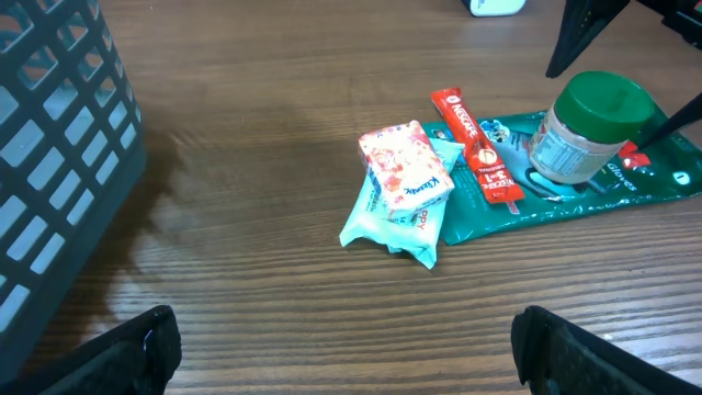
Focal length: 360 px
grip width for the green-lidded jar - 65 mm
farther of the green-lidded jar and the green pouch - the green pouch
